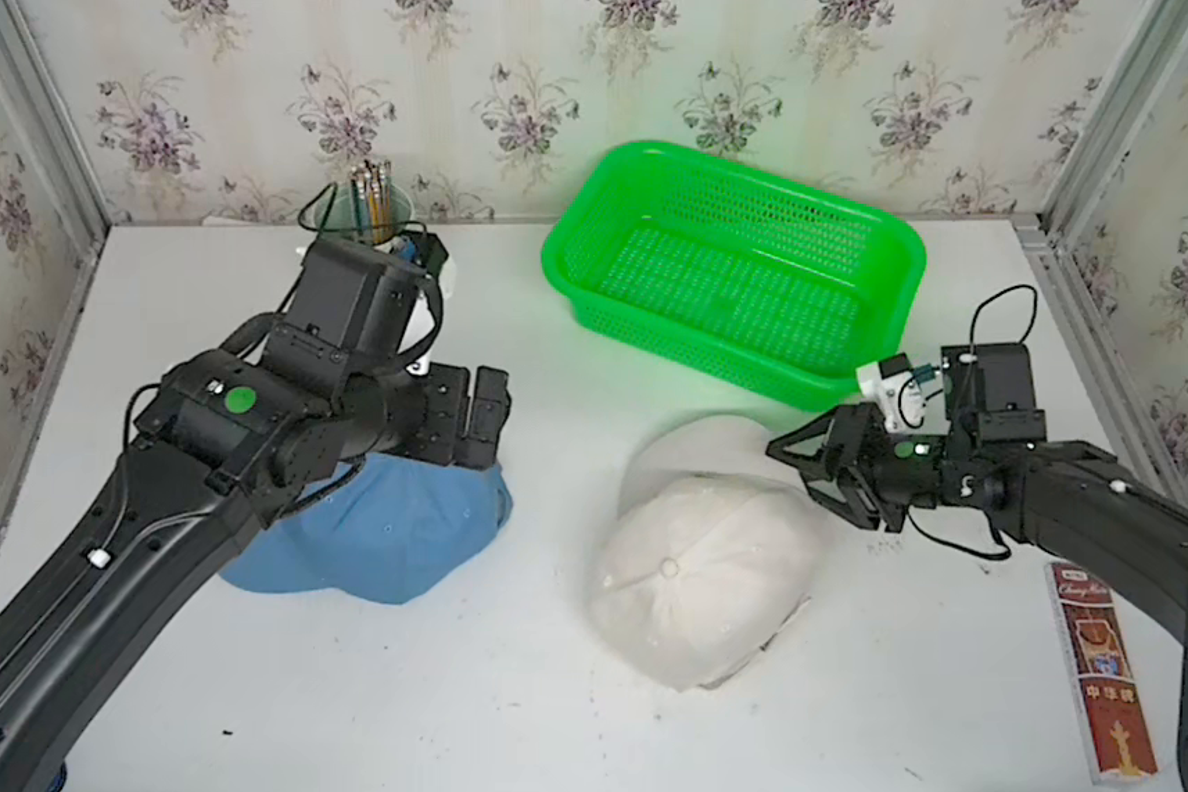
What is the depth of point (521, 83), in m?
1.136
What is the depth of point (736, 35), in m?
1.097
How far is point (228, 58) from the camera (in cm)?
110.4
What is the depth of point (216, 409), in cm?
49.2
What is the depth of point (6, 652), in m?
0.419
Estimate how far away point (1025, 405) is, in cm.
73.7
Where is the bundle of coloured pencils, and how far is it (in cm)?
(372, 183), 102.2 cm
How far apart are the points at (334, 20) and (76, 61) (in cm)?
28.6
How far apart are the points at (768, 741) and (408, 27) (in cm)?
77.9
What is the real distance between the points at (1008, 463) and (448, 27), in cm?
70.8
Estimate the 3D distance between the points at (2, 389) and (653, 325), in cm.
69.0
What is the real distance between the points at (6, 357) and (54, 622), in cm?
74.7
